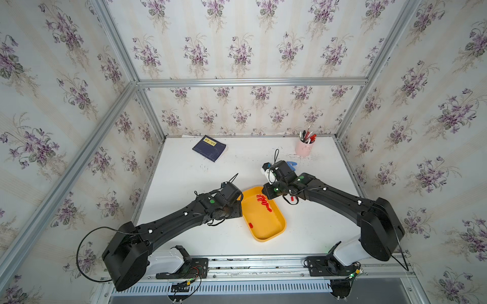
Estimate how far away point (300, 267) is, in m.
0.764
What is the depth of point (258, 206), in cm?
92.2
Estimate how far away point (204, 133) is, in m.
1.238
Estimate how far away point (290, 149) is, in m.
1.165
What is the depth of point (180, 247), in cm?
67.4
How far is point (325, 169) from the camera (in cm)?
106.7
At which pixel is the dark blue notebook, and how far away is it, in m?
(213, 149), 1.141 m
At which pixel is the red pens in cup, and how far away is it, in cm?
(307, 136), 108.6 cm
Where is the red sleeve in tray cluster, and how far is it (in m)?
(260, 198), 0.944 m
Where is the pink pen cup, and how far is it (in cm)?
(302, 150), 107.6 cm
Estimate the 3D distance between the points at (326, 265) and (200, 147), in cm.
88.1
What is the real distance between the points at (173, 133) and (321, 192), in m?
1.028
